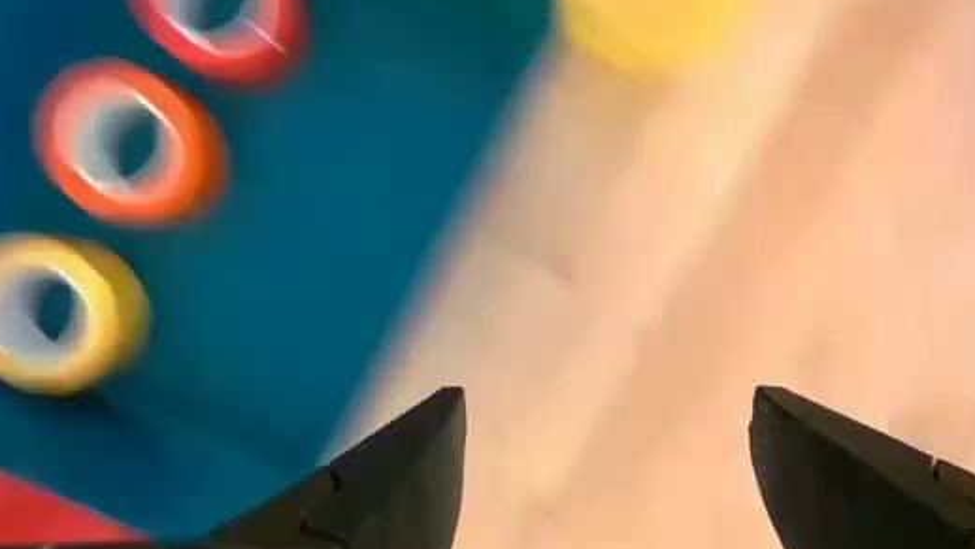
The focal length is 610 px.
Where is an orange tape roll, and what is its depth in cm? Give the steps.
Location: (102, 95)
Endpoints: (130, 65), (130, 223)
Span in pixels = 223 - 65 = 158 px
Physical span ≈ 6.4 cm
Distance from the camera = focal length · physical span / span in pixels = 610 · 6.4 / 158 = 24.7 cm
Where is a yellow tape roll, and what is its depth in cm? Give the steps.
Location: (57, 366)
Endpoints: (40, 391), (59, 240)
Span in pixels = √((59 - 40)² + (391 - 240)²) = 152 px
Physical span ≈ 6.5 cm
Distance from the camera = focal length · physical span / span in pixels = 610 · 6.5 / 152 = 26.1 cm
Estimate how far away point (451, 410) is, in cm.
9.5
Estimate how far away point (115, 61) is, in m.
0.264
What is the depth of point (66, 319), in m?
0.265
